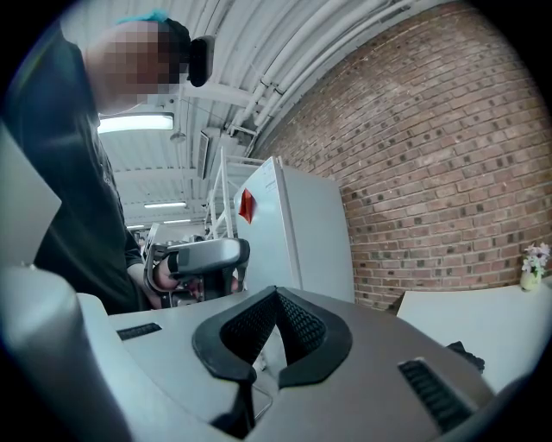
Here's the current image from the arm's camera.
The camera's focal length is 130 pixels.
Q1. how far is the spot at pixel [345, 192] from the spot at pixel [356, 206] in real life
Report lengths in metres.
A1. 0.13 metres

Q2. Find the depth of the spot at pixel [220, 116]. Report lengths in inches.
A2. 54 inches

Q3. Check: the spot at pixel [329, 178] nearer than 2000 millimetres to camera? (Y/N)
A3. Y

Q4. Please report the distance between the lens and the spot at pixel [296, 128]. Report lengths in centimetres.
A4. 114 centimetres

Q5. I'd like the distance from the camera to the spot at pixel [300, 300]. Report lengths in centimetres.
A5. 8 centimetres

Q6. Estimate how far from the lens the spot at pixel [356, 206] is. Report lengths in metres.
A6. 0.76 metres

